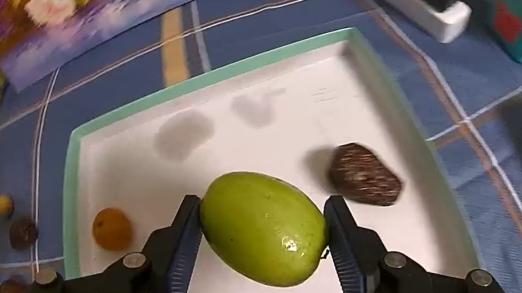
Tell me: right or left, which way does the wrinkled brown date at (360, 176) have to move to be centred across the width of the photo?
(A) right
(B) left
B
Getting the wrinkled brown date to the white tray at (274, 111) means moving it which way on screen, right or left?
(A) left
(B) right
A
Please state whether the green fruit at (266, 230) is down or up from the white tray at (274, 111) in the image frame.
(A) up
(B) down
B
